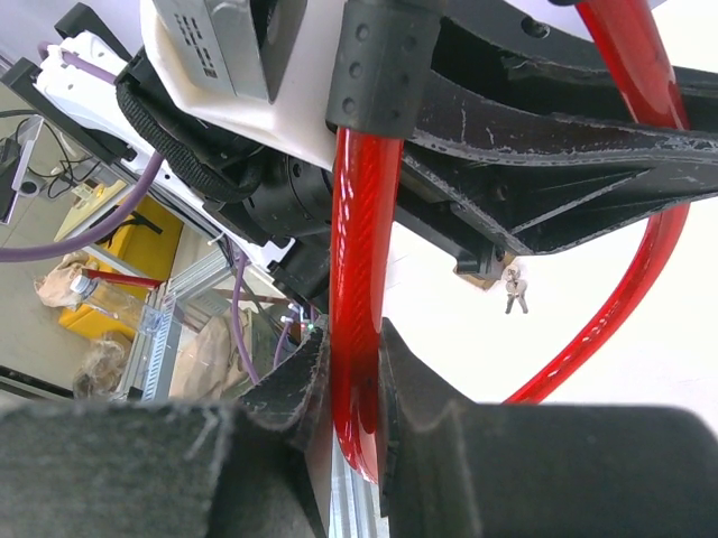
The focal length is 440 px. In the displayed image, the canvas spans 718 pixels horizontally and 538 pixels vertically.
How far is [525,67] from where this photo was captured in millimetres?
134

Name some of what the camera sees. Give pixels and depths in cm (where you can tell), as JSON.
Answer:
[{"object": "red cable", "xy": [359, 258]}, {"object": "black sleeve", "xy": [376, 67], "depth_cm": 7.8}]

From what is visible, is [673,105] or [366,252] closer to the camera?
[366,252]

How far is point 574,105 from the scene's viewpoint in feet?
0.461

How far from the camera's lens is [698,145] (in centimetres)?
12.3

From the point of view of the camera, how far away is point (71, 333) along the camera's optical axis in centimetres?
246.3

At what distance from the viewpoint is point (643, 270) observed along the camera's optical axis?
0.168 metres

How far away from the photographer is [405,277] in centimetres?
59.4

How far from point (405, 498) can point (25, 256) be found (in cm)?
19.6

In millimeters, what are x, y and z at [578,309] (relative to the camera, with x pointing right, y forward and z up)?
(219, 437, -38)

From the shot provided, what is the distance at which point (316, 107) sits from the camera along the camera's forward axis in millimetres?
122

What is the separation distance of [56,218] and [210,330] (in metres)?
2.181

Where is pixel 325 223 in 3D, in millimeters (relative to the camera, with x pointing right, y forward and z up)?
(-17, 214, 24)

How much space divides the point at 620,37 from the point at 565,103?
0.104 ft

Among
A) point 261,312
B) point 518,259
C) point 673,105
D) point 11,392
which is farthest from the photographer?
point 11,392

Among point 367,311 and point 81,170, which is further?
point 81,170

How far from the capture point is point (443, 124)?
0.391 ft
